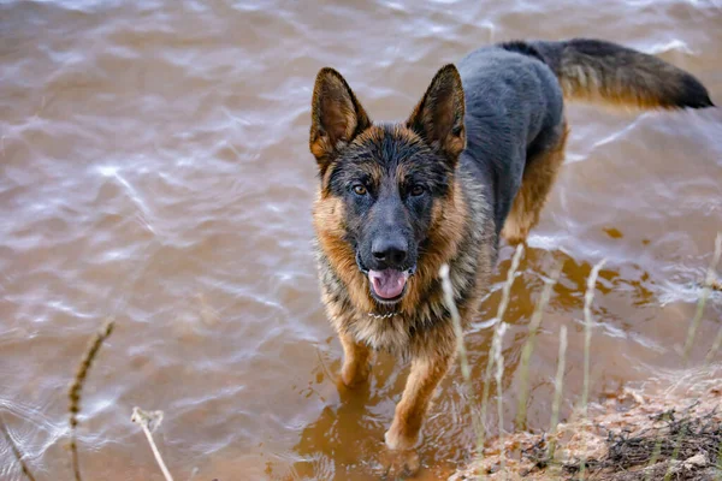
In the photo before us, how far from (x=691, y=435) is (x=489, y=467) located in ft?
3.72

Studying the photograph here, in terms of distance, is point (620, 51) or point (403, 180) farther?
point (620, 51)

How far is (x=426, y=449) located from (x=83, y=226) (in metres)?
3.45

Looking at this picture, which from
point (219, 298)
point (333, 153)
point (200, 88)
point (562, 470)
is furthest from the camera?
point (200, 88)

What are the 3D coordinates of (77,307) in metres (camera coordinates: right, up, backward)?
(-2.18, -0.51, -5.10)

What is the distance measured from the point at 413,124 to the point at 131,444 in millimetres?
2699

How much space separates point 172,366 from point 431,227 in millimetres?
2256

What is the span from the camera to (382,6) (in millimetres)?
8195

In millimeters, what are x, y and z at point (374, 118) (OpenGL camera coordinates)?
(145, 1280, -6957)

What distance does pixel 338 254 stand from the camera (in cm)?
393

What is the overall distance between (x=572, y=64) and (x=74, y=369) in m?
4.63

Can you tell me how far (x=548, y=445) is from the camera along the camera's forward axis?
371cm

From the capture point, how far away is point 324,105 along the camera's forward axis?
380 centimetres

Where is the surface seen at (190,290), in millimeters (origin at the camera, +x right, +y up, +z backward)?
(-1368, -401, -5332)

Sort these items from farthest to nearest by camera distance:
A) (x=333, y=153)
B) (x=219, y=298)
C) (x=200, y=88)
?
(x=200, y=88), (x=219, y=298), (x=333, y=153)

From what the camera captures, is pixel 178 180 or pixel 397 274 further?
pixel 178 180

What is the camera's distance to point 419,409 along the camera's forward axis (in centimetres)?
425

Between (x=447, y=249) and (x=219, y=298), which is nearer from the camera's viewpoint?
(x=447, y=249)

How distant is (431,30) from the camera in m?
7.91

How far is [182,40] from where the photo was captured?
748 cm

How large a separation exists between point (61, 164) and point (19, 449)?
2.95 m

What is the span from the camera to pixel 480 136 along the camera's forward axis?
466 centimetres

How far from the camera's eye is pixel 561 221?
20.6 feet
